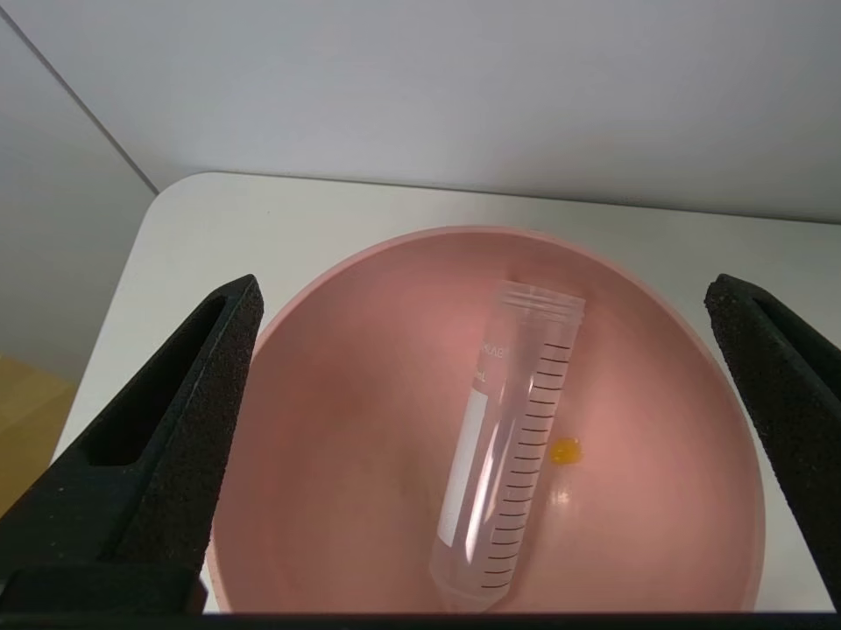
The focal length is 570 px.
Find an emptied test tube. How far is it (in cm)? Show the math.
Position in the image: (508, 447)
Edges: (459, 438), (543, 460)
Span in pixels = √((543 - 459)² + (460 - 438)²) = 87 px
True span ≈ 2.9 cm
Distance from the camera = focal length · true span / span in pixels = 570 · 2.9 / 87 = 19.0 cm
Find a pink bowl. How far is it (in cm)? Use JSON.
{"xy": [306, 490], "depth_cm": 19.0}
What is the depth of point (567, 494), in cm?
21.4
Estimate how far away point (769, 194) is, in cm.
25.2
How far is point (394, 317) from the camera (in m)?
0.20
